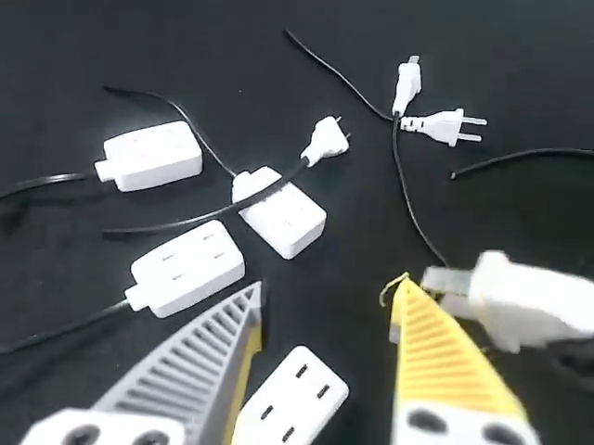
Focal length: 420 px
depth at the socket at column 290, row 400 (centimeters) = 17.8
farther target (pixel column 577, row 415, pixel column 215, row 44) = pixel column 215, row 44
estimated 3D distance, pixel column 519, row 113 to the socket at column 290, row 400 (centimeters) = 26.4
depth of pixel column 519, row 113 (centimeters) = 31.1
straight-line distance pixel column 215, row 44 to pixel column 310, row 273 (centimeters) = 19.4
dist pixel column 175, row 24 to pixel column 577, row 415 (centimeters) = 35.4
depth to pixel column 310, row 273 (centimeters) = 23.1
